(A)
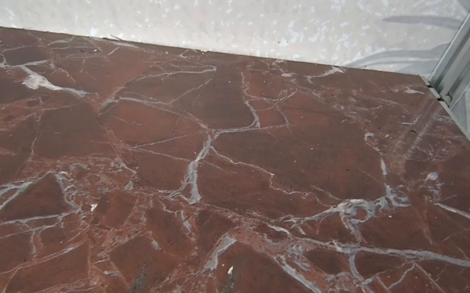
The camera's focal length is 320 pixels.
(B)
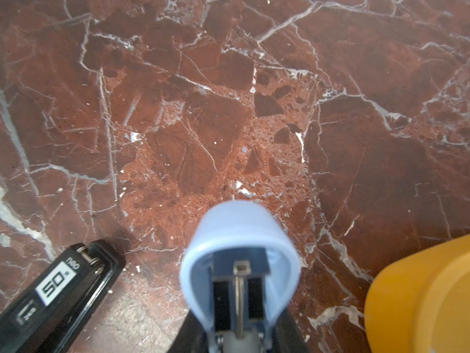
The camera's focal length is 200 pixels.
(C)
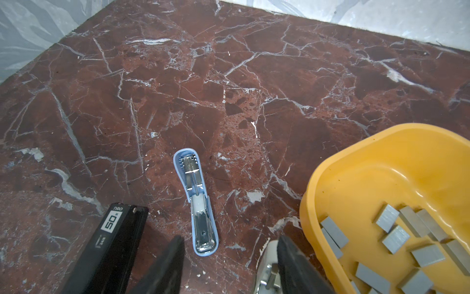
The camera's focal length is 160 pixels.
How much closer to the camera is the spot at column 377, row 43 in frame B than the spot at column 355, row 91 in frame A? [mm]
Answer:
189
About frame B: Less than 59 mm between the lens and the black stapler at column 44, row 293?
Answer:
no
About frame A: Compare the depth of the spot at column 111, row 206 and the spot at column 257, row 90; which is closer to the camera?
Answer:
spot at column 111, row 206
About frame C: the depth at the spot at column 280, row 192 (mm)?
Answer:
204
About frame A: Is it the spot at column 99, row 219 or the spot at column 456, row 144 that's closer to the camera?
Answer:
spot at column 99, row 219
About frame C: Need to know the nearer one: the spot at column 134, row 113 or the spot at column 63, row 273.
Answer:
spot at column 63, row 273
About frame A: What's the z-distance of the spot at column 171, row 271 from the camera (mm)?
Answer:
187
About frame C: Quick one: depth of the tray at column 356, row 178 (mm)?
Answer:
201
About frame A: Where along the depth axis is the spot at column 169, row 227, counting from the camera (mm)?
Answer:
211
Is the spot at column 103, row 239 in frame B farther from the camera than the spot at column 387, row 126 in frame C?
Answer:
no
